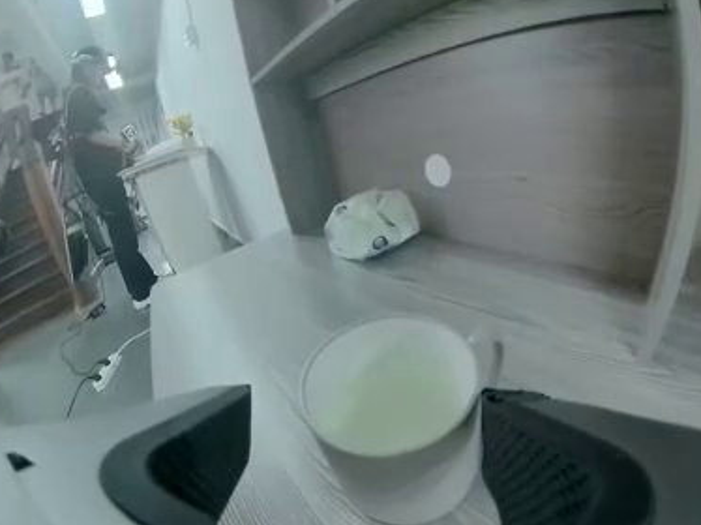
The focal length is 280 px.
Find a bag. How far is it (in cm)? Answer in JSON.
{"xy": [375, 220], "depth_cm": 43.6}
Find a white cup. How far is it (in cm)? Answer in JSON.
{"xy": [388, 394], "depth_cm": 11.2}
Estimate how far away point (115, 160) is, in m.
1.167
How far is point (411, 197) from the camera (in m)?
0.492
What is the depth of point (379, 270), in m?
0.412
